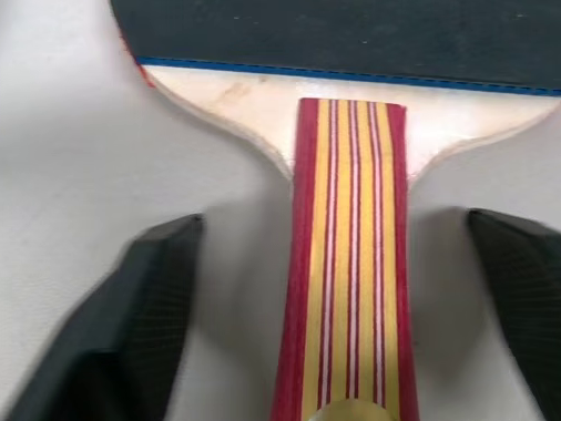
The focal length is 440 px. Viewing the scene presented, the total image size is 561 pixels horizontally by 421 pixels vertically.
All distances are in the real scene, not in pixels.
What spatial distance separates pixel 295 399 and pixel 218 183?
0.178ft

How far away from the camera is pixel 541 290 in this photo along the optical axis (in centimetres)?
7.4

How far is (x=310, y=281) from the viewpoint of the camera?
0.087 meters

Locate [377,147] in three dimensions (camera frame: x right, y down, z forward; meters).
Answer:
(0.022, -0.014, 0.100)

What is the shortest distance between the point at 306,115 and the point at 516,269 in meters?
0.056

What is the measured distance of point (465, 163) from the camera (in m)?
0.115

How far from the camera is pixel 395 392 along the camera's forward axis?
80 millimetres

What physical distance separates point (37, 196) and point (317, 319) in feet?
0.252

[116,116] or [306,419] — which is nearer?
[306,419]

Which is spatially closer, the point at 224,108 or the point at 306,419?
the point at 306,419

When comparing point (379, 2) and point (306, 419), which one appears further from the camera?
point (379, 2)

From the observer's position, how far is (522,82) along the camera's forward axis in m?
0.111

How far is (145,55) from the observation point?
112mm

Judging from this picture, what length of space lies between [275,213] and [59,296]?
0.179 feet

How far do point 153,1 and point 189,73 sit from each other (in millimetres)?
24

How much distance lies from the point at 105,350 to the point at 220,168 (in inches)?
2.32

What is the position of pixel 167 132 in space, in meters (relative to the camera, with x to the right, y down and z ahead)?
(-0.029, -0.021, 0.115)

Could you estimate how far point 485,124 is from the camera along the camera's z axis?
109mm

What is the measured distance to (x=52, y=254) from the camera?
0.106 metres

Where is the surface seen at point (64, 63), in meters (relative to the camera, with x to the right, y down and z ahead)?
(-0.061, -0.041, 0.121)

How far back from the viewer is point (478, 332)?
9.8cm
